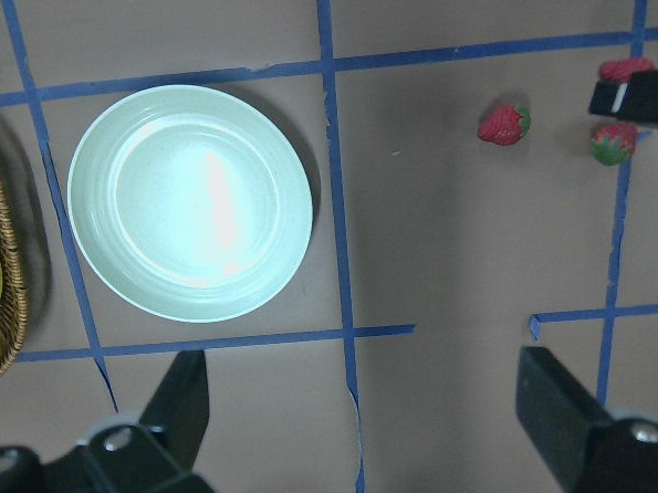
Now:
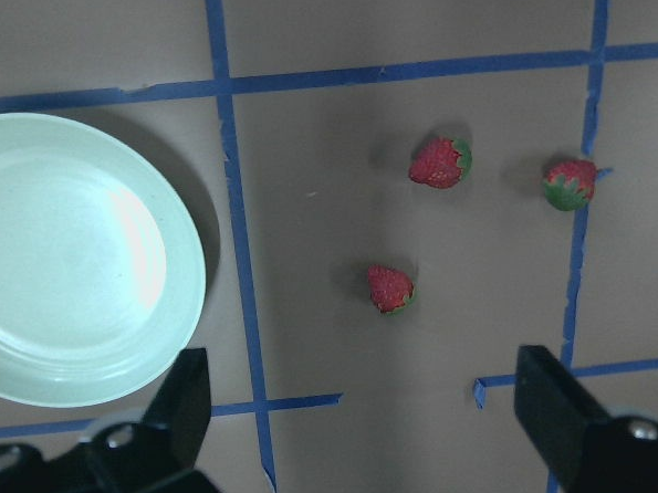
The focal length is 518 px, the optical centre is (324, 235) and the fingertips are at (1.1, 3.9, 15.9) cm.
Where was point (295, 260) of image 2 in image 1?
[381, 207]
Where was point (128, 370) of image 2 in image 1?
[247, 295]
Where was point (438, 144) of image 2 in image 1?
[503, 108]
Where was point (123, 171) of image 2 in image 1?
[249, 132]
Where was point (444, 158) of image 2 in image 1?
[507, 119]
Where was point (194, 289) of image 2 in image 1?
[300, 229]
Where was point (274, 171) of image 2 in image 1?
[366, 134]
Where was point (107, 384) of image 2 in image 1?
[231, 305]
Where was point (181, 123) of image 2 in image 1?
[294, 95]
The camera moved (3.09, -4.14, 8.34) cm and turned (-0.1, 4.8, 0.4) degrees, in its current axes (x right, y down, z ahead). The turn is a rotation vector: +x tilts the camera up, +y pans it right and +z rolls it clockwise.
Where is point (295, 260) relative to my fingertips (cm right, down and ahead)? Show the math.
In image 1: (381, 207)
Lens distortion: small
Corrected for the turn = (381, 207) rotated by (0.1, -4.8, -0.4) degrees = (337, 206)
Parallax in y = 206 - 260 = -54 px
Pixels from centre = 206 - 235 = -29 px
Depth = (focal length * move down - pixels from centre * move ahead) / parallax = (518 * (-4.14) - (-29) * 8.34) / (-54) = (-2144.52 - (-241.86)) / (-54) = -1902.66 / (-54) = 35.2 cm
Right of the camera = (x - centre x) * depth / focal length = (295 - 324) * 35.2 / 518 = -2.0 cm
Down from the camera = (y - centre y) * depth / focal length = (260 - 235) * 35.2 / 518 = 1.7 cm
Offset = (right, down, depth) - fingertips = (-2.0, 1.7, 35.2) - (1.1, 3.9, 15.9) = (-3.1, -2.2, 19.3) cm
Between the fingers? no
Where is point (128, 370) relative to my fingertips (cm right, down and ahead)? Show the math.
In image 1: (247, 295)
Lens distortion: small
Corrected for the turn = (247, 295) rotated by (0.1, -4.8, -0.4) degrees = (202, 296)
Parallax in x = 202 - 128 = 74 px
Pixels from centre = 202 - 324 = -122 px
Depth = (focal length * move right - pixels from centre * move ahead) / parallax = (518 * 3.09 - (-122) * 8.34) / 74 = (1600.62 - (-1017.48)) / 74 = 2618.1 / 74 = 35.4 cm
Right of the camera = (x - centre x) * depth / focal length = (128 - 324) * 35.4 / 518 = -13.4 cm
Down from the camera = (y - centre y) * depth / focal length = (370 - 235) * 35.4 / 518 = 9.2 cm
Offset = (right, down, depth) - fingertips = (-13.4, 9.2, 35.4) - (1.1, 3.9, 15.9) = (-14.5, 5.3, 19.5) cm
Between the fingers? no
